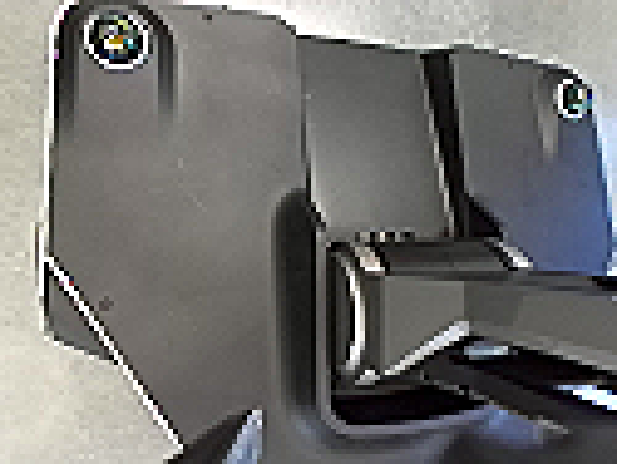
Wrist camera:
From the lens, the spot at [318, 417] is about 396 mm away.
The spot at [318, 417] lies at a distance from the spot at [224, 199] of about 213 mm.
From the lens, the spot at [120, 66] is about 399 mm away.
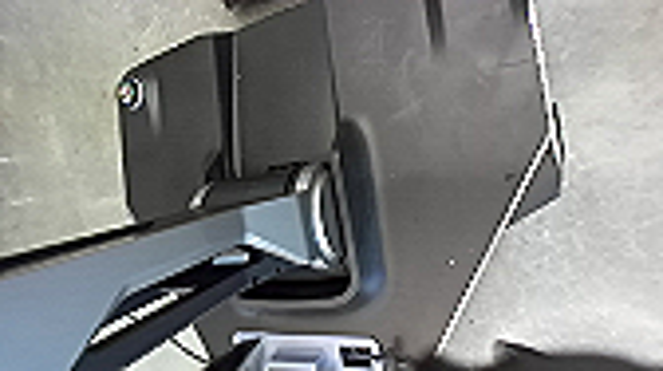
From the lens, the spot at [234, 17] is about 823 mm away.
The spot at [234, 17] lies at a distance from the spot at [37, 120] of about 817 mm.
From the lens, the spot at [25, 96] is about 1160 mm away.
